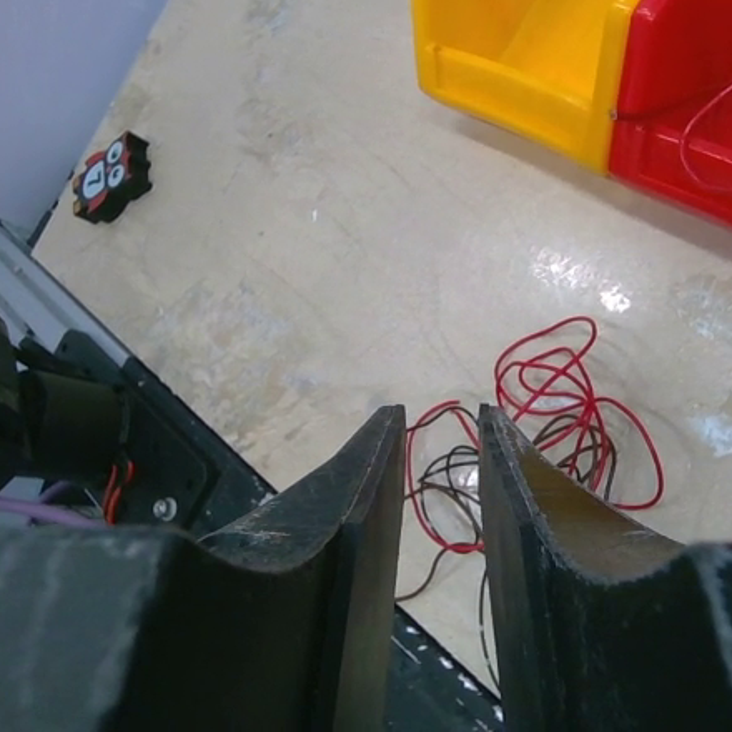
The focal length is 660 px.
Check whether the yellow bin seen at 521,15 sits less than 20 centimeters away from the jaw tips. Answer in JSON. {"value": false}
